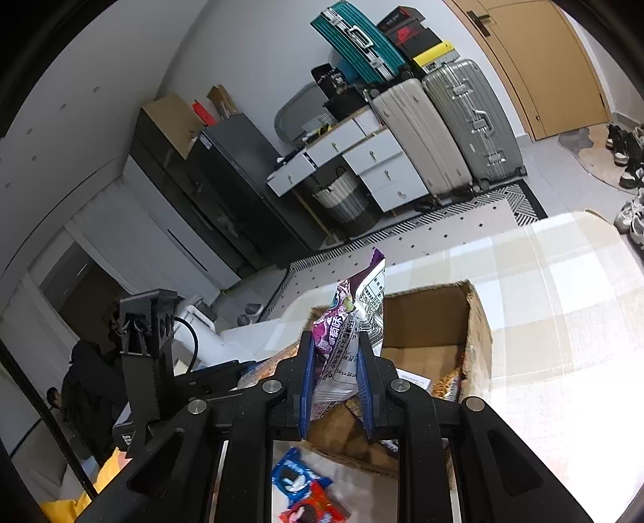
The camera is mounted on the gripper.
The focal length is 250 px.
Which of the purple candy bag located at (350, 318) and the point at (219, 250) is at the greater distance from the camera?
the point at (219, 250)
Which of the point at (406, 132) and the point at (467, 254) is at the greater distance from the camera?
the point at (406, 132)
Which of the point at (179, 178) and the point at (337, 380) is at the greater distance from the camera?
the point at (179, 178)
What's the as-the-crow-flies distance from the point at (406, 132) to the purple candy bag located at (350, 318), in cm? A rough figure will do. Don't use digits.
one hundred fifty-five centimetres
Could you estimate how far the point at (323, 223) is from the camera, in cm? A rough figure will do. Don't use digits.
two hundred twenty-five centimetres
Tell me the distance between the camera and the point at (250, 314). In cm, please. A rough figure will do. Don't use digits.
two hundred seventeen centimetres
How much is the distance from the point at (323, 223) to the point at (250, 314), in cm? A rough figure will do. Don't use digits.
one hundred seven centimetres
